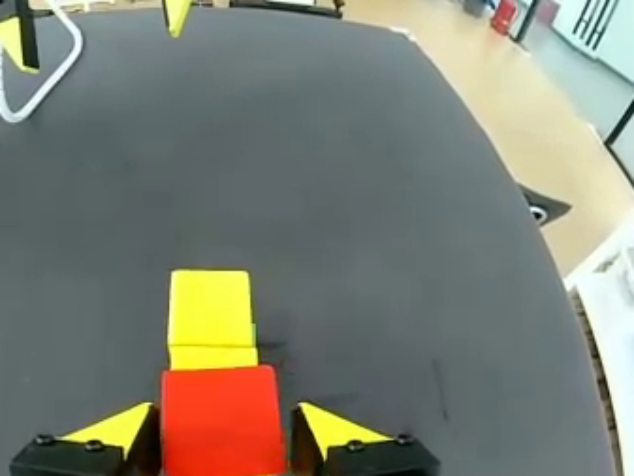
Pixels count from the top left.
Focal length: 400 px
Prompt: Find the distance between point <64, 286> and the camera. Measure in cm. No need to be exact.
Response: 21 centimetres.

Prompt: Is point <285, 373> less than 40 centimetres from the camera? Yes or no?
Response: Yes.

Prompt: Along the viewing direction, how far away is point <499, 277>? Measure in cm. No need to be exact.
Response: 31 centimetres.

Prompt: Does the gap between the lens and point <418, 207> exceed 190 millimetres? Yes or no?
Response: Yes.

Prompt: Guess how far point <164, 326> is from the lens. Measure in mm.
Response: 217 millimetres.

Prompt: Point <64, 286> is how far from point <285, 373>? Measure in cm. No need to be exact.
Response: 15 centimetres.

